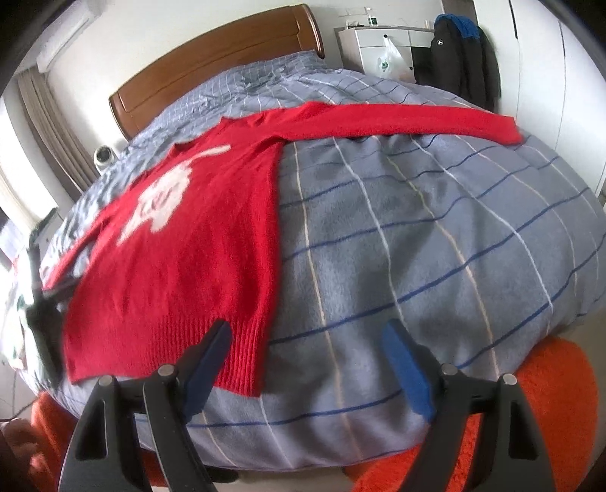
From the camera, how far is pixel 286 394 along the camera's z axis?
0.399ft

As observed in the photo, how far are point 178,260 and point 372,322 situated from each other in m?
0.156

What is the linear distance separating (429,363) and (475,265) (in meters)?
0.077

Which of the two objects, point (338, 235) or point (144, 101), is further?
point (144, 101)

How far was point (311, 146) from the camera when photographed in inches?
10.06

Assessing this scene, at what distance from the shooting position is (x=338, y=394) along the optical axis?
0.116 m

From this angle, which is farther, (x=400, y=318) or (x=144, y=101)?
(x=144, y=101)

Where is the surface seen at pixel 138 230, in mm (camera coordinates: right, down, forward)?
(-204, -37, 230)

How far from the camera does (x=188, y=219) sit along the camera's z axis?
0.204 meters

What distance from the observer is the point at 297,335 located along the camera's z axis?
0.440 feet

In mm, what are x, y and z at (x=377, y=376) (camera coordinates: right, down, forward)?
(39, 64, 114)

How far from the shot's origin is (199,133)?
48.0cm

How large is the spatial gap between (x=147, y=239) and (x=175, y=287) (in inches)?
3.80

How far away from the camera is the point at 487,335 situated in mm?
95

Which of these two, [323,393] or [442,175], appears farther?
[442,175]

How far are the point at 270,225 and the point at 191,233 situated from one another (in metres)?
0.078

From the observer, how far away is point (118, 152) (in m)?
1.517

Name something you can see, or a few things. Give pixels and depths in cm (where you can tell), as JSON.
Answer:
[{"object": "grey checked blanket", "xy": [435, 246], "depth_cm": 13.3}, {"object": "orange fluffy rug", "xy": [565, 404]}, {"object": "sweater", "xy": [189, 246], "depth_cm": 18.0}, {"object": "white dresser", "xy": [379, 48]}]
